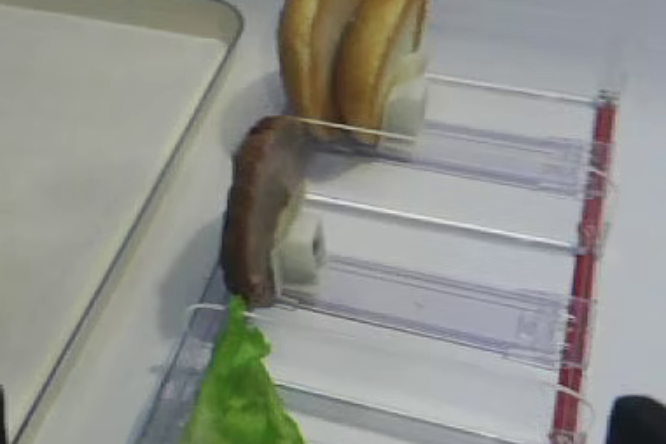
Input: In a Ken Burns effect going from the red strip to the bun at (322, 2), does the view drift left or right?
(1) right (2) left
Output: 2
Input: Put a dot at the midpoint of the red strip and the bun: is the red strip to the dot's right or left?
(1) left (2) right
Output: 2
